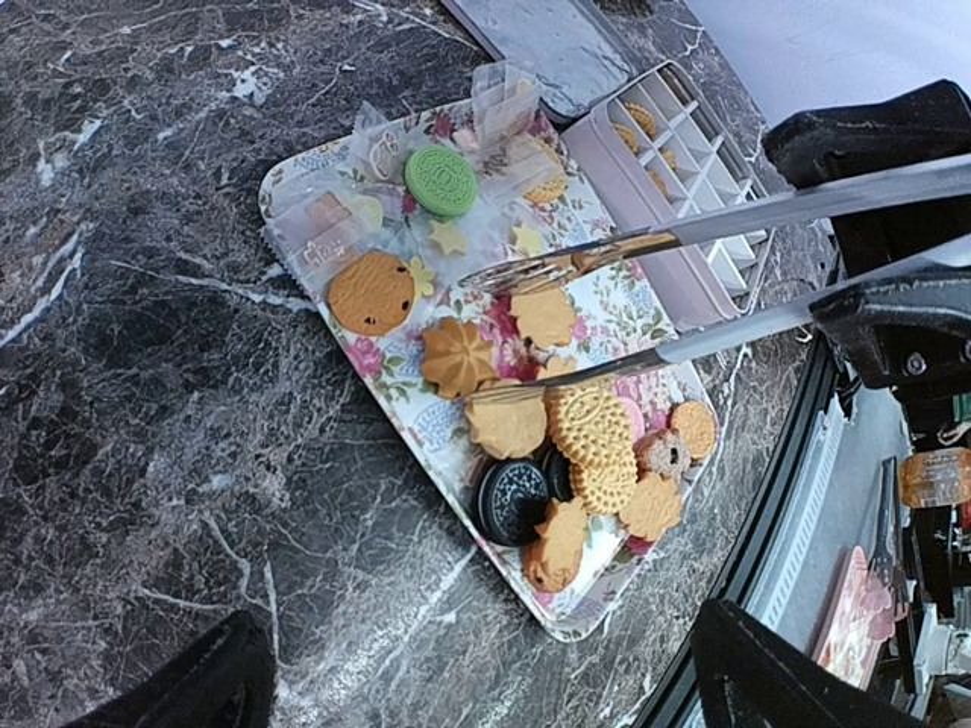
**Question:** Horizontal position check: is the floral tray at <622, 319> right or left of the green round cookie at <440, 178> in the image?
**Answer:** right

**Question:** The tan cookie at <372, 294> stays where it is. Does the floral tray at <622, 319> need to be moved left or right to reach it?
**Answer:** left

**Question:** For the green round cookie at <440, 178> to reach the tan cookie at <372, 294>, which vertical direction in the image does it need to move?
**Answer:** down

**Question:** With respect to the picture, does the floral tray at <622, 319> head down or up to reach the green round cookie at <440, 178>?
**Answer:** up

